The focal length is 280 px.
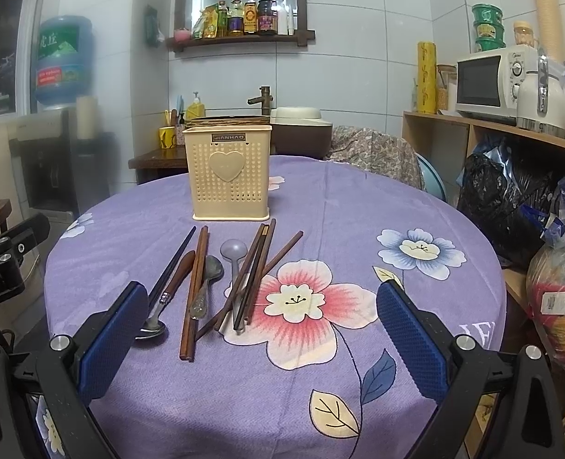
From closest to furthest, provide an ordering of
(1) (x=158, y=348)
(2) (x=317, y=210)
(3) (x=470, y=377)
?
(3) (x=470, y=377) → (1) (x=158, y=348) → (2) (x=317, y=210)

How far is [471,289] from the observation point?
0.971 feet

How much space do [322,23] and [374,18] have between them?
296 mm

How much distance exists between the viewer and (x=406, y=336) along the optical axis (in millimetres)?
89

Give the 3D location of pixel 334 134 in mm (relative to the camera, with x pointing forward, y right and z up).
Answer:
(1167, 231, 408)

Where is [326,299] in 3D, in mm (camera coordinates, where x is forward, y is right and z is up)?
(299, 48, -76)

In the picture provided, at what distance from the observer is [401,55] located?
1.224 meters

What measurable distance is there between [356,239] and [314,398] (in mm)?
279

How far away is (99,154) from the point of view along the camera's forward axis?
95.6 cm

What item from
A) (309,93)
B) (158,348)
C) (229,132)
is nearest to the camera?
(158,348)

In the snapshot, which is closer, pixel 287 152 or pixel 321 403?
pixel 321 403

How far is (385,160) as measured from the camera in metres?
1.009

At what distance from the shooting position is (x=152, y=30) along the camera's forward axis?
0.956m

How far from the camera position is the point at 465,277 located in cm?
31.9

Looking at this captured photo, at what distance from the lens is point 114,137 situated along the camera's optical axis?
1044 mm

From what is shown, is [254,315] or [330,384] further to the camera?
[254,315]

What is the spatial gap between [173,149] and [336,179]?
875mm

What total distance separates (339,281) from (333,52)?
1344 millimetres

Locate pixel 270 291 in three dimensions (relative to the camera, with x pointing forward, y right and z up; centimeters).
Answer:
(31.1, -1.3, -6.9)

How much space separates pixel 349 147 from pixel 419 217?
0.601 m

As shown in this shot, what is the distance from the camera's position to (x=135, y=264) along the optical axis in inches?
13.39

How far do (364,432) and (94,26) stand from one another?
5.035 ft
